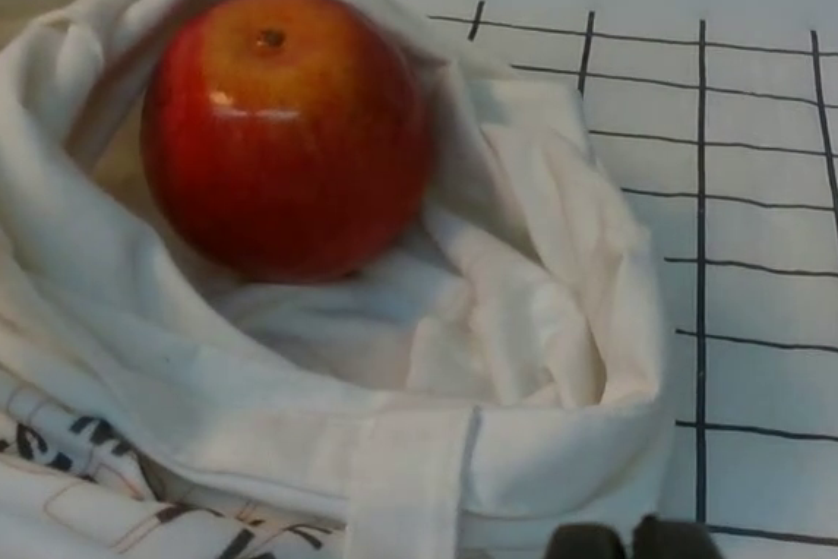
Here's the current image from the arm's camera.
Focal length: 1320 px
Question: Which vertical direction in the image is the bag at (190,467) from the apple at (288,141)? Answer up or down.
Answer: Down

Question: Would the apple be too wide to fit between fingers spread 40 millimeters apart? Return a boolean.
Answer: True

